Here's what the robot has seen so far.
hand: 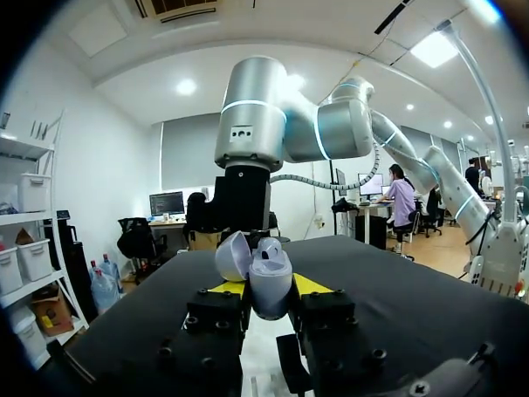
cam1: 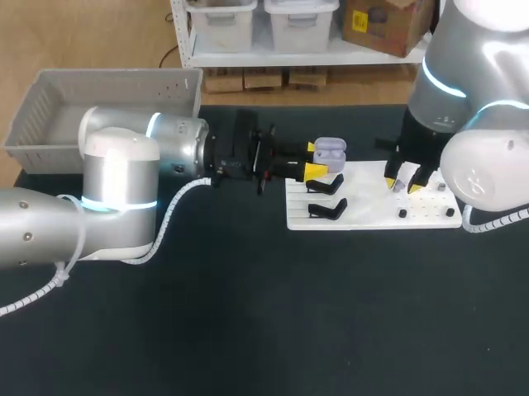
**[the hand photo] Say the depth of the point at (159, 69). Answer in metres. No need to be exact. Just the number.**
1.4

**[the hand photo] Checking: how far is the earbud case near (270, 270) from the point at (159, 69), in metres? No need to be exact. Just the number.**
2.4

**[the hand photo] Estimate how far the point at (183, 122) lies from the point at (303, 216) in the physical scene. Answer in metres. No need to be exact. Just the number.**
2.7

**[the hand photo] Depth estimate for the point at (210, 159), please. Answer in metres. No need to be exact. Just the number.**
2.9

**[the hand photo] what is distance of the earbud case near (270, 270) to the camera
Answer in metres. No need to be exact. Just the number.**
0.1

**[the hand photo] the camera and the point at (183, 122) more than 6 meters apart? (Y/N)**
N

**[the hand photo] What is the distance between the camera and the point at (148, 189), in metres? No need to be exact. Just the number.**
2.8

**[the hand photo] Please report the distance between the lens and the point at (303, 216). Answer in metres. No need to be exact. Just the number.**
3.0

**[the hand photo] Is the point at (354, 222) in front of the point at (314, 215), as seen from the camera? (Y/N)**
Y

